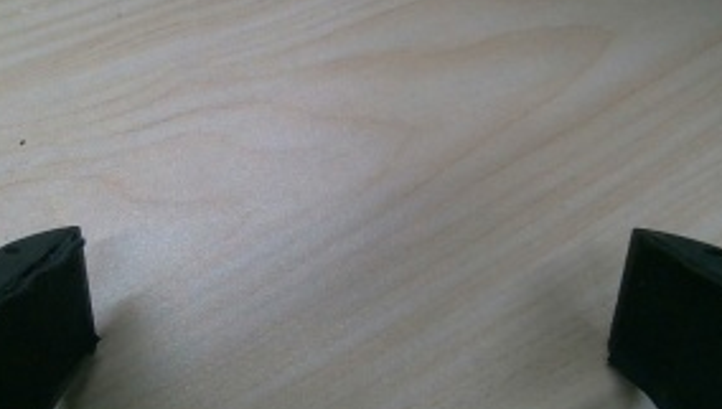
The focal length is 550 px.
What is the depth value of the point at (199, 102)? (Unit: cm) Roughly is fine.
12 cm.
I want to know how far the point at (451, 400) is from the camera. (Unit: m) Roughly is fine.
0.09 m.
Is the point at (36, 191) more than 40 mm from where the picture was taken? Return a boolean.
True
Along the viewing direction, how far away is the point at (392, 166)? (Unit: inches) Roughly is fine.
4 in.
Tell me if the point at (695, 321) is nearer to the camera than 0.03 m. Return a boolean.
False
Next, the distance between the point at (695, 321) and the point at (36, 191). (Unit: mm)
113 mm.
